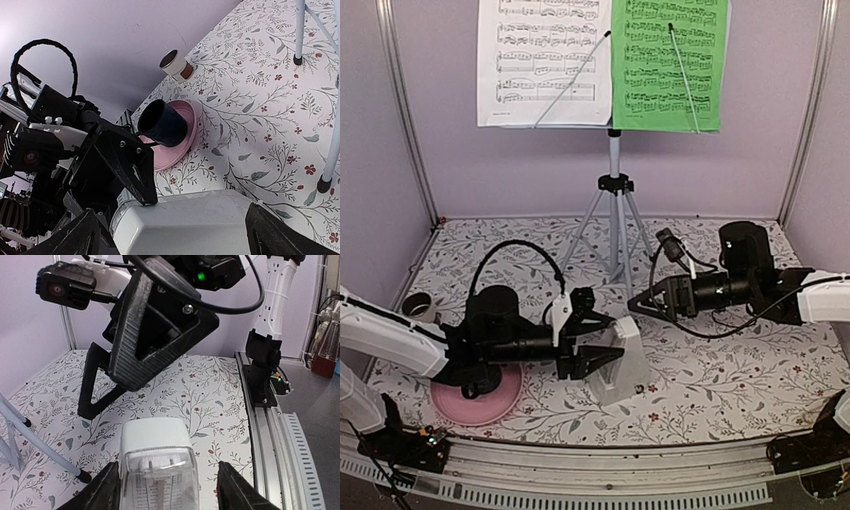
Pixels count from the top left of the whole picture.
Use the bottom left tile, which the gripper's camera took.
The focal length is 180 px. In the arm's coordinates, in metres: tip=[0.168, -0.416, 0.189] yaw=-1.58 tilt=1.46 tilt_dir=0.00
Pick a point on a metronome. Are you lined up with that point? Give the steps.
Metronome: at (157, 462)
Going straight down, the gripper lands at: (168, 471)
Error right in the picture ≈ -0.007 m
Error up in the picture ≈ -0.001 m
Picture right, in the arm's axes = (cos(yaw), sin(yaw)) = (cos(-1.58), sin(-1.58)) = (-0.009, -1.000)
Picture up, in the arm's axes = (-sin(yaw), cos(yaw)) = (1.000, -0.009)
Move = error right × picture right + error up × picture up = -0.007 × (-0.009, -1.000) + (-0.001) × (1.000, -0.009) = (-0.001, 0.007) m
Goal = tip + move = (0.168, -0.416) + (-0.001, 0.007) = (0.167, -0.409) m
Length of the move = √((-0.001)² + 0.007²) = 0.007 m
Lined up (within 0.02 m)? 0.007 < 0.02, so yes
